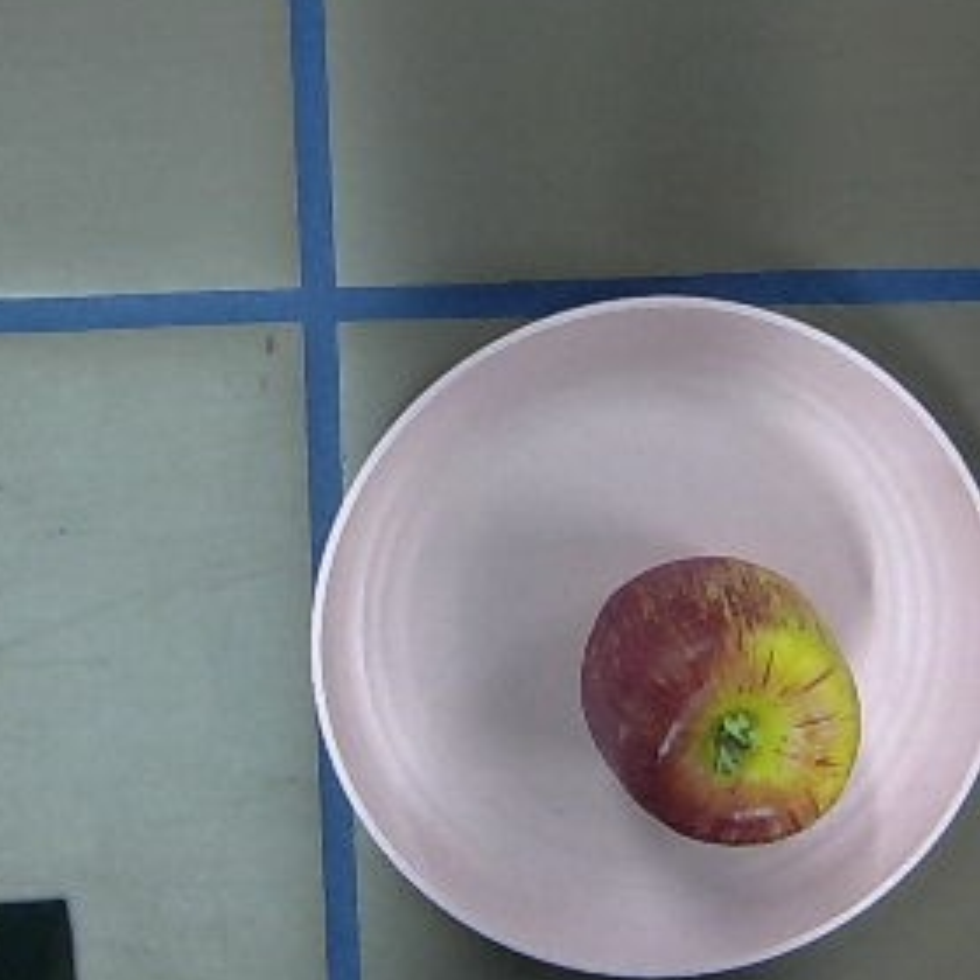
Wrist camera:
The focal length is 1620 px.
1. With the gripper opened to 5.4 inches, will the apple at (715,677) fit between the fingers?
yes
